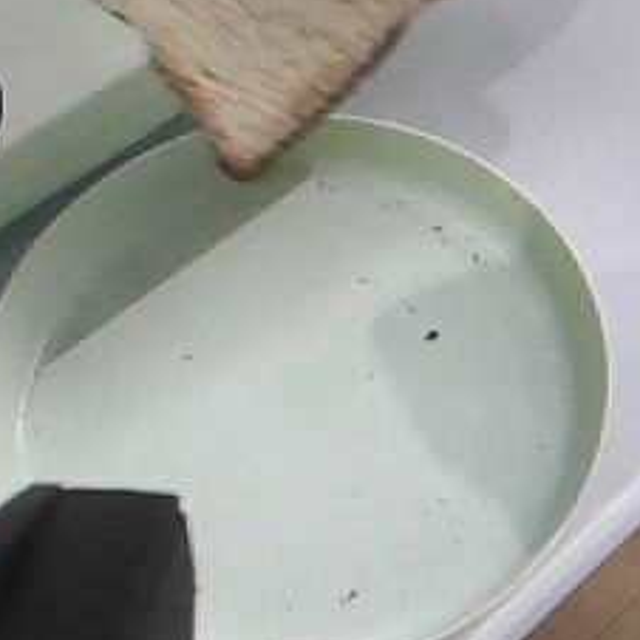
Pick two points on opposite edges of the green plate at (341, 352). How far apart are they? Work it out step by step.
Actual span ~ 17.9 cm
Opposite edges: (77, 200), (528, 565)
Span in the image = sqrt((528 - 77)**2 + (565 - 200)**2) = 580 px
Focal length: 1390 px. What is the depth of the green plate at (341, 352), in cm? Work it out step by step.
Depth = focal length * actual span / span in the image = 1390 * 17.9 / 580 = 42.9 cm
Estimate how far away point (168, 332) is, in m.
0.428
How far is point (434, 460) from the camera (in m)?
0.408
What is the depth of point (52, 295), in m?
0.427
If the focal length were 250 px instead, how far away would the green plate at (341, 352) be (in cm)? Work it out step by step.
Depth = focal length * actual span / span in the image = 250 * 17.9 / 580 = 7.7 cm
